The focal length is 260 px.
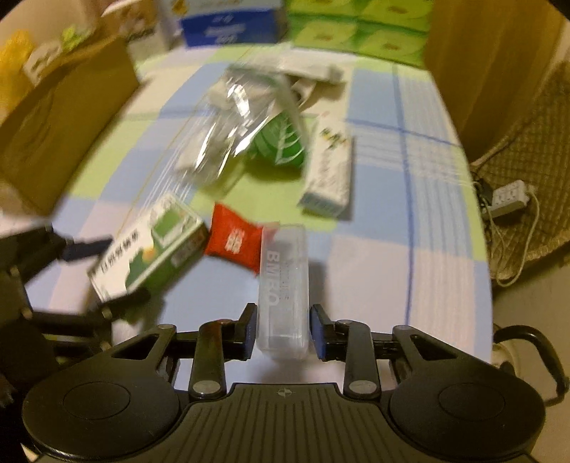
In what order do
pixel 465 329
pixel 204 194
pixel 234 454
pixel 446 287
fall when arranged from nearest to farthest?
pixel 234 454, pixel 465 329, pixel 446 287, pixel 204 194

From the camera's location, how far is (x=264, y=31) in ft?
1.374

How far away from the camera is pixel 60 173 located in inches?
11.28

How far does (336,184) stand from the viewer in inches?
9.05

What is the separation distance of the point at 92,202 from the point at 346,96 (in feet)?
1.264

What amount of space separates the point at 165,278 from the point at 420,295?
22.3 centimetres

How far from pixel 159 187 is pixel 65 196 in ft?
0.596

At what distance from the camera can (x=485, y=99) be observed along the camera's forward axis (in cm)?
55.7

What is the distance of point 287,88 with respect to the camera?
28.7 centimetres

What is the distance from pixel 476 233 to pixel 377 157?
0.142 m

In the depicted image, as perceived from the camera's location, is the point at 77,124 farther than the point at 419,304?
Yes

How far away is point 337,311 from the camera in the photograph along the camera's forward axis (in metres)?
0.207

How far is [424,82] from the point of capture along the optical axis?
36.5 cm

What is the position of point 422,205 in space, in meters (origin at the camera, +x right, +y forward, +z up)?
(0.144, 0.250, 0.043)

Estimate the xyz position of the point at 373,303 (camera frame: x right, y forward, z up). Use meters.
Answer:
(0.073, 0.207, -0.048)

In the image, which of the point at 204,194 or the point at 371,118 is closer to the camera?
the point at 204,194

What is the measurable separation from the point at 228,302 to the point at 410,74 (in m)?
0.489

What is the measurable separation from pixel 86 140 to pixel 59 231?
0.169 m

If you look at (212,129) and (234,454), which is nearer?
(234,454)

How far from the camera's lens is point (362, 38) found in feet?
1.221

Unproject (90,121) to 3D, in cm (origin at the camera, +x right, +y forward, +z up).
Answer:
(-32.4, 32.0, 20.8)

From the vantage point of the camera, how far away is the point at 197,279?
0.739 feet

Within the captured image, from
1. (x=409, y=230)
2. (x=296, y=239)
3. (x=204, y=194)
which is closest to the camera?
(x=296, y=239)
